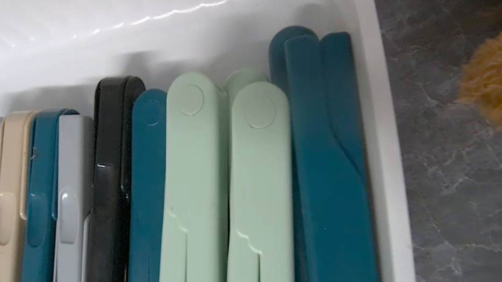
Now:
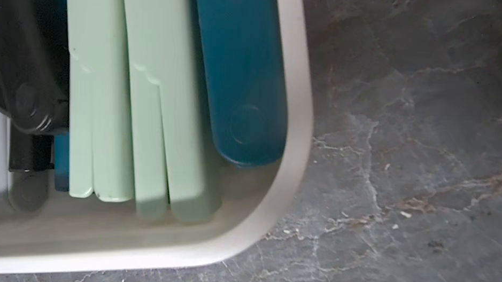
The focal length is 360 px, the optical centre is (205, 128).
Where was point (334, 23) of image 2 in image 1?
hidden
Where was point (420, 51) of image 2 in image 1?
[466, 227]
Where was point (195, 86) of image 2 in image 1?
[294, 262]
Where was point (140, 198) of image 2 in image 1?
out of view
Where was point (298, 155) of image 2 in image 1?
out of view
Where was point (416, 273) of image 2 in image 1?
out of view
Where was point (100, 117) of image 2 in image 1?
[200, 275]
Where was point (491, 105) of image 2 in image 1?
out of view
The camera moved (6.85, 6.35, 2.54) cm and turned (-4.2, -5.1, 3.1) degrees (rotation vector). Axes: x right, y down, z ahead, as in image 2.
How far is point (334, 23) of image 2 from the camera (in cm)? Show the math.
In image 1: hidden, so can't triangulate
Depth by eye ≈ 18.3 cm
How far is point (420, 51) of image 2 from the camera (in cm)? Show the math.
In image 1: (466, 227)
Lens distortion: small, but non-square pixels can throw off triangulation
Depth by eye ≈ 16.8 cm
